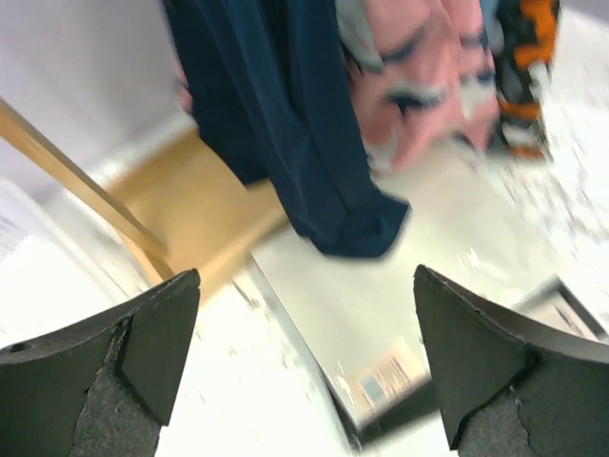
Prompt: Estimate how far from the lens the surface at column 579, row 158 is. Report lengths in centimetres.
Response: Maybe 52.6 centimetres.

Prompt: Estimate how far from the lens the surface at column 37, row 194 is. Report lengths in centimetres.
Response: Maybe 62.2 centimetres.

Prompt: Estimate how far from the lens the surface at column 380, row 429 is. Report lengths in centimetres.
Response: Maybe 39.2 centimetres.

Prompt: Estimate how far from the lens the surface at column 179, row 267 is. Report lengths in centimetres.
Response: Maybe 52.8 centimetres.

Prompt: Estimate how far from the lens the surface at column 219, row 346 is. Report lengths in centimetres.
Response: Maybe 47.5 centimetres.

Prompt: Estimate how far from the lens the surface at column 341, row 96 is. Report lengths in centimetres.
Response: Maybe 29.9 centimetres.

